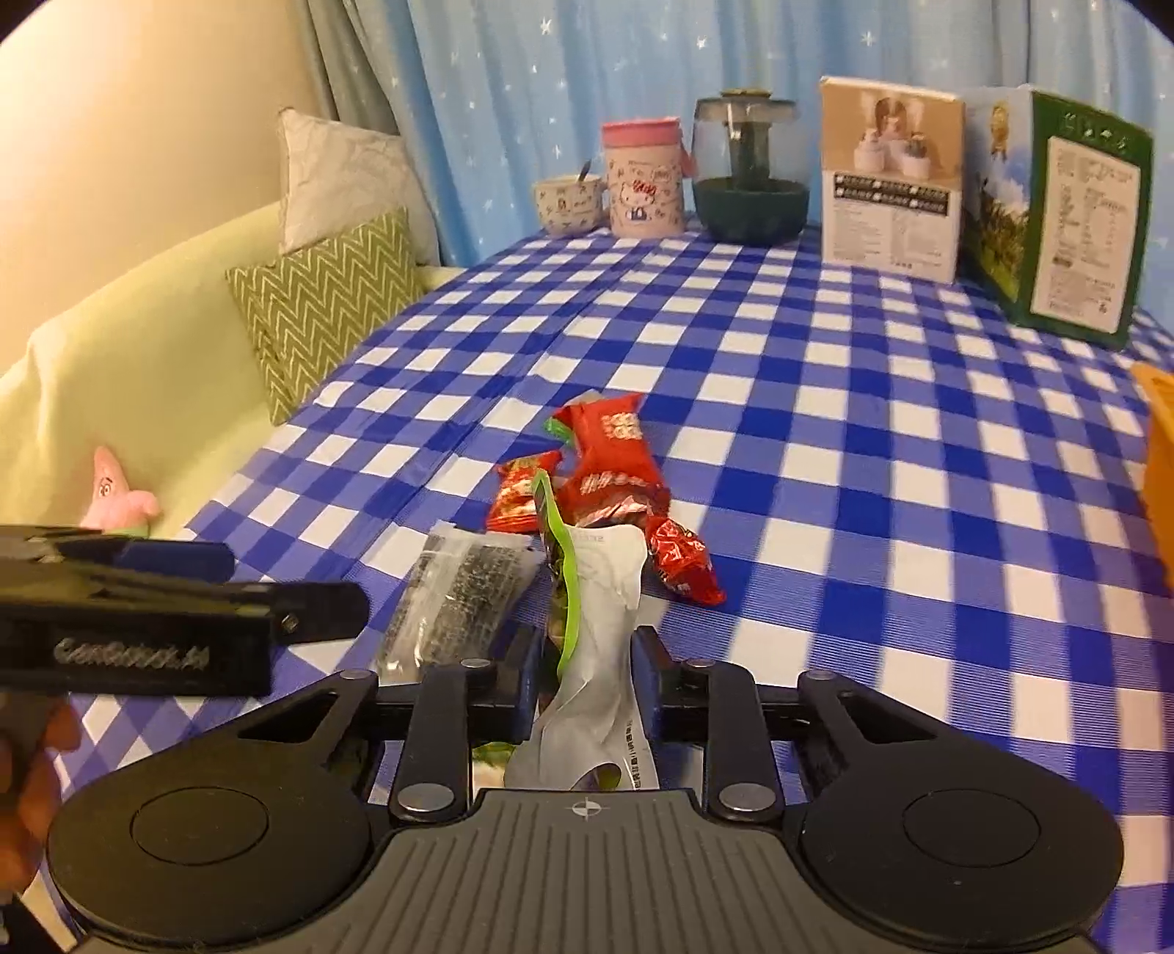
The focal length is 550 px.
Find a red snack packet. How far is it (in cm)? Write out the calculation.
Position in the image: (679, 551)
Edges: (662, 516), (701, 603)
Apparent size = √((701 - 662)² + (603 - 516)²) = 95 px
True size ≈ 3.6 cm
Distance from the camera = focal length × true size / apparent size = 550 × 3.6 / 95 = 20.8 cm
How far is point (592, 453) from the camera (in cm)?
24.3
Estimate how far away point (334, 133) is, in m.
0.96
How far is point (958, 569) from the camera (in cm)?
18.7
